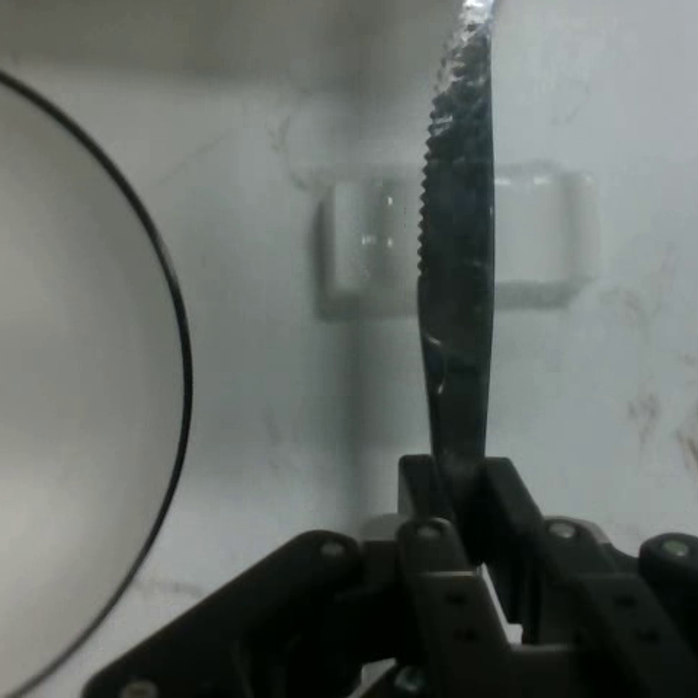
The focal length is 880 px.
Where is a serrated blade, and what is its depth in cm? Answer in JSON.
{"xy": [455, 240], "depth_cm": 16.9}
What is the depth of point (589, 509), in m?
0.242
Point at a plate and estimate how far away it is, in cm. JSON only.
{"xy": [19, 345], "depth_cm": 23.6}
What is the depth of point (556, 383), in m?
0.244
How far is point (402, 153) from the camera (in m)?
0.247
